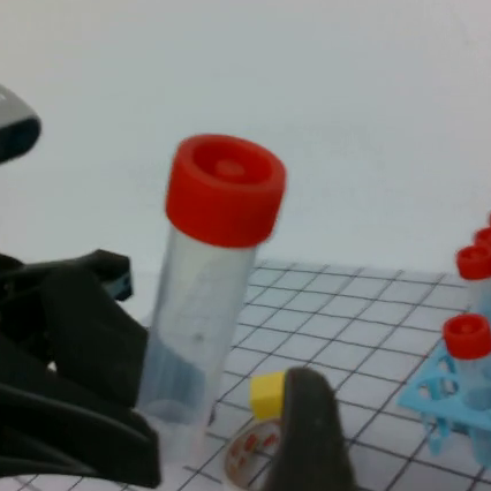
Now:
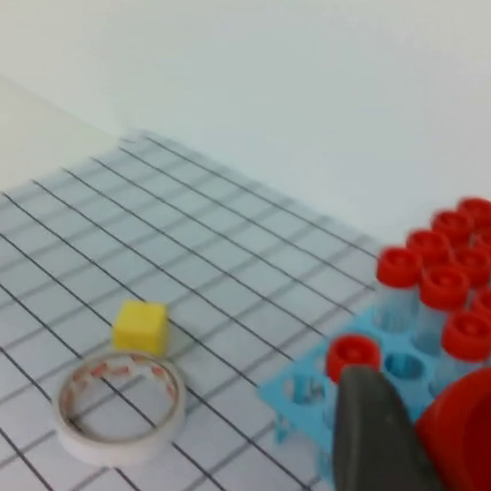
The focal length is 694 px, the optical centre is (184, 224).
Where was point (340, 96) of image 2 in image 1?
[371, 159]
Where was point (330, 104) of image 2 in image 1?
[365, 169]
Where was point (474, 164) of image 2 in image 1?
out of view
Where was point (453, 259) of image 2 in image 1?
out of view
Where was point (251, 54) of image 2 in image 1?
[284, 156]
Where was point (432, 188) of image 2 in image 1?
[481, 204]
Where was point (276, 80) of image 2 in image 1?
[312, 168]
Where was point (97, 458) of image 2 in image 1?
out of view
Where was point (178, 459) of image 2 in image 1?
out of view
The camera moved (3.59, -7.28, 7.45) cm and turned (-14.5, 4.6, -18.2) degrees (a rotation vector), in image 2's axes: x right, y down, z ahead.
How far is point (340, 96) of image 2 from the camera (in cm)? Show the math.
Match in image 1: (371, 159)
Lens distortion: small
Without the rotation = (371, 159) rotated by (14.5, -4.6, 18.2) degrees = (360, 36)
Disparity in y = 36 - 96 = -60 px
Pixels from centre = 36 - 224 = -188 px
Depth = (focal length · move down - pixels from centre · move ahead) / disparity = (694 · (-7.28) - (-188) · 7.45) / (-60) = (-5052.32 - (-1400.6)) / (-60) = -3651.72 / (-60) = 60.9 cm
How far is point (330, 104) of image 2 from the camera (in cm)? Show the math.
Match in image 1: (365, 169)
Lens distortion: small
Without the rotation = (365, 169) rotated by (14.5, -4.6, 18.2) degrees = (350, 44)
Disparity in y = 44 - 104 = -60 px
Pixels from centre = 44 - 224 = -180 px
Depth = (focal length · move down - pixels from centre · move ahead) / disparity = (694 · (-7.28) - (-180) · 7.45) / (-60) = (-5052.32 - (-1341)) / (-60) = -3711.32 / (-60) = 61.9 cm
